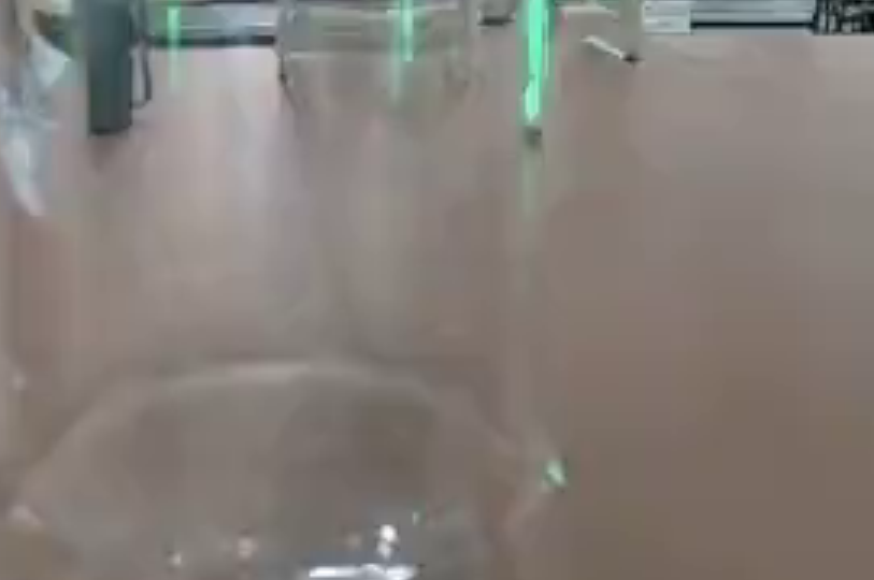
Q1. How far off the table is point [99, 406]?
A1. 7.9 centimeters

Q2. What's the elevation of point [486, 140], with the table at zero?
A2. 10.3 centimeters

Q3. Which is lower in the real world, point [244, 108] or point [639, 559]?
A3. point [639, 559]

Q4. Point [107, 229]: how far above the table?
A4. 9.6 centimeters

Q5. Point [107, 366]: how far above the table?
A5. 8.3 centimeters

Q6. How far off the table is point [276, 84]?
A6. 10.9 centimeters

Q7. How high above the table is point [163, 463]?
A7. 7.4 centimeters

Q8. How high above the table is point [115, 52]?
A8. 11.2 centimeters

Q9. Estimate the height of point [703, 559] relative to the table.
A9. 0.0 centimeters

